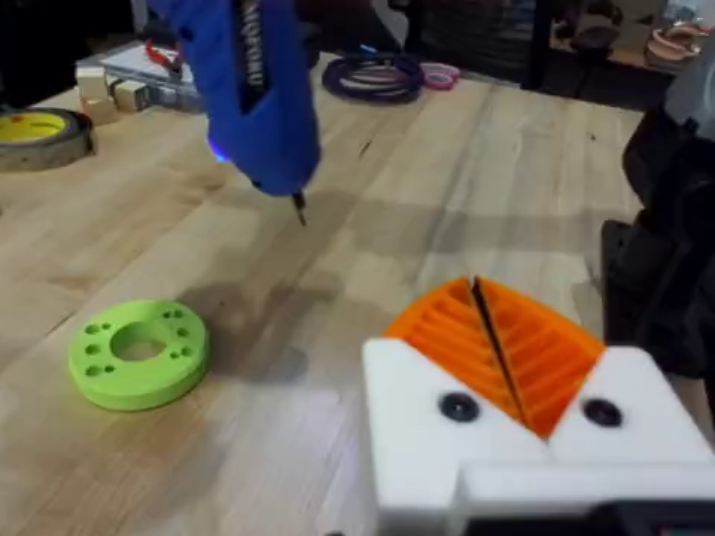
distant one of the tape roll at column 35, row 136, the screwdriver at column 249, row 81: tape roll
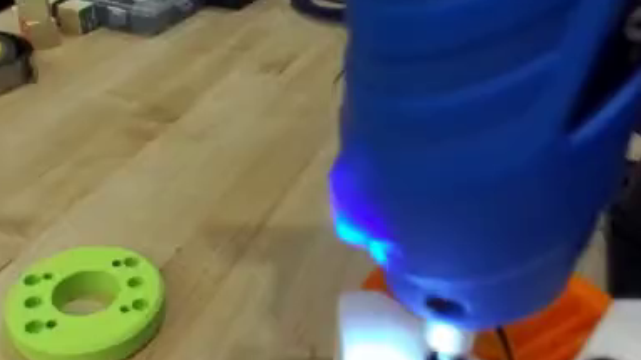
distant one of the lime-green disc at column 86, row 308, the wooden table at column 186, row 144: wooden table
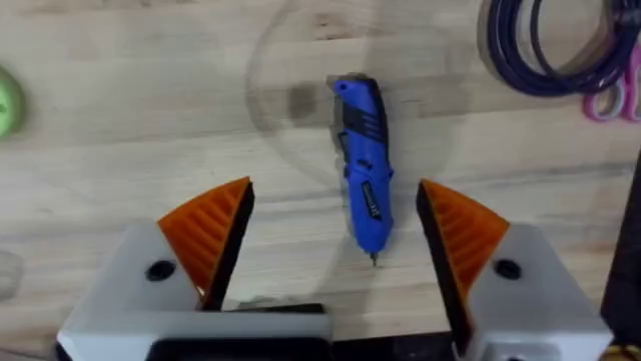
distant one of the point at column 267, row 52, the point at column 587, row 186: point at column 587, row 186
